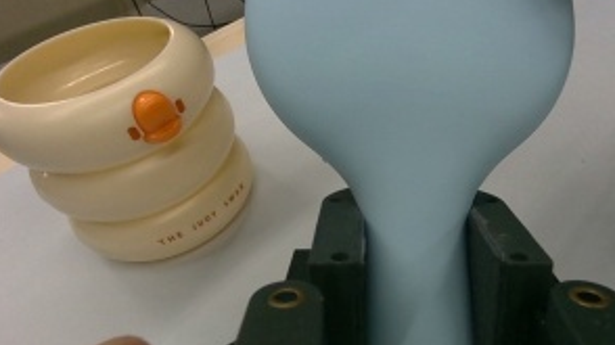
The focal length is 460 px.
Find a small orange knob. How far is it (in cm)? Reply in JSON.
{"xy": [155, 109], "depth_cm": 19.1}
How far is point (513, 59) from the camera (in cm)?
7.8
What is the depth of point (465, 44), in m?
0.078
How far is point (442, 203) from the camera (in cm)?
8.6
